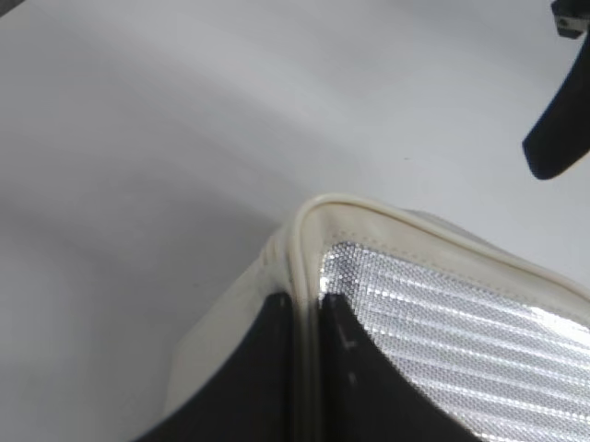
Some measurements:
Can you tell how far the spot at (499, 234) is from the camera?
36.2 cm
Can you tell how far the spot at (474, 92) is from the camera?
41.1 cm
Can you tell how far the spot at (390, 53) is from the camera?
39.6 cm
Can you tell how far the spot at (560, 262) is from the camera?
37.0 cm
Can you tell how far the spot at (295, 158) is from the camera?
32.7 cm
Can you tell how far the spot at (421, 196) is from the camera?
35.2 cm
